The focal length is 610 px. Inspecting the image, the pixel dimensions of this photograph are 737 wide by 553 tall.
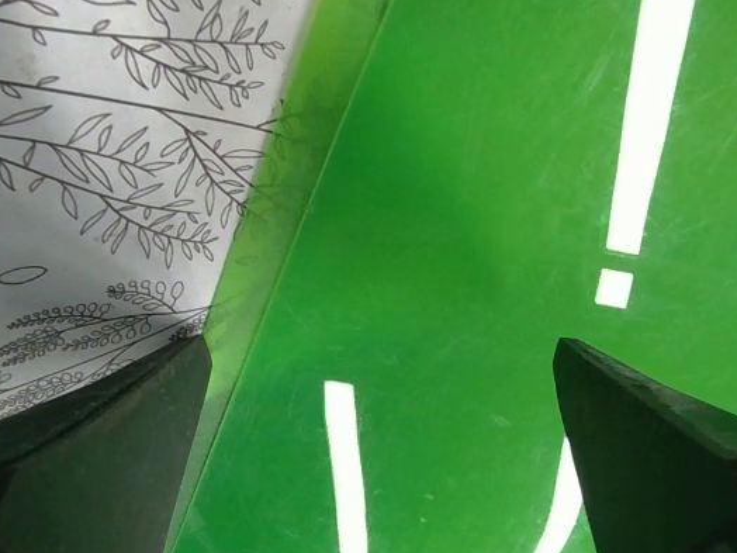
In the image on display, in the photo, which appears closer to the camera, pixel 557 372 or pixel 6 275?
pixel 6 275

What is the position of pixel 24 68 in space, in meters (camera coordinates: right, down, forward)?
(-0.051, -0.031, 0.091)

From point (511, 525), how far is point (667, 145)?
0.492 ft

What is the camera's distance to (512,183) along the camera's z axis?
0.141 metres

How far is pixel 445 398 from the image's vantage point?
182 mm

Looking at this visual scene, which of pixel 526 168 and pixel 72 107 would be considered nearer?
pixel 72 107

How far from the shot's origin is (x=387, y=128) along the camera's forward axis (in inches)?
5.17

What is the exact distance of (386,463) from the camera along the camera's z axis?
196 millimetres

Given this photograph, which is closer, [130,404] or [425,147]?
[130,404]

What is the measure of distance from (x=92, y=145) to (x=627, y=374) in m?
0.105

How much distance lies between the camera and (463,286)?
15.8 cm

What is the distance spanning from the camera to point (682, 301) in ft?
0.553

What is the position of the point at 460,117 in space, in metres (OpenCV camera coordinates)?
(0.020, -0.035, 0.131)

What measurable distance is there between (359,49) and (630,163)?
0.070 meters

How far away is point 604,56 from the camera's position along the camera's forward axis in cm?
12.6

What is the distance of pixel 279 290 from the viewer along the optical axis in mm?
153

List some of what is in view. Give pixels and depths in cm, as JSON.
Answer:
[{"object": "folder", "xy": [629, 140], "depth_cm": 13.7}]

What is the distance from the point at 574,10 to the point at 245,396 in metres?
0.128
